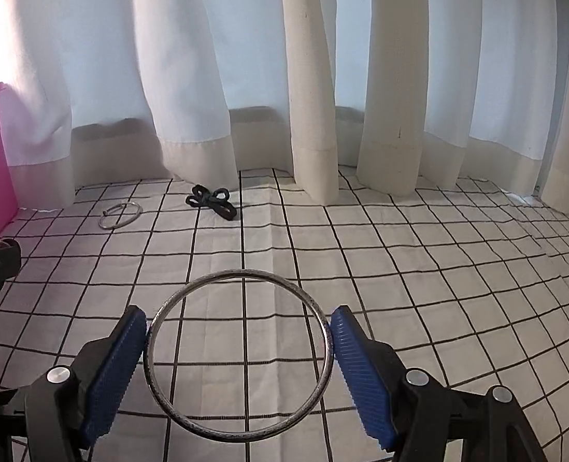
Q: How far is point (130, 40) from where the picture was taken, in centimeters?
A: 31 cm
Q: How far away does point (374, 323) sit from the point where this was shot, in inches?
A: 9 in
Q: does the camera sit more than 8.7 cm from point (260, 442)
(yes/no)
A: Yes
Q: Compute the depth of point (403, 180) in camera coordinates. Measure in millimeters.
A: 372 mm
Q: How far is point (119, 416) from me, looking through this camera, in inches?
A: 6 in
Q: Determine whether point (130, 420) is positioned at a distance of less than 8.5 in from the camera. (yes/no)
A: Yes
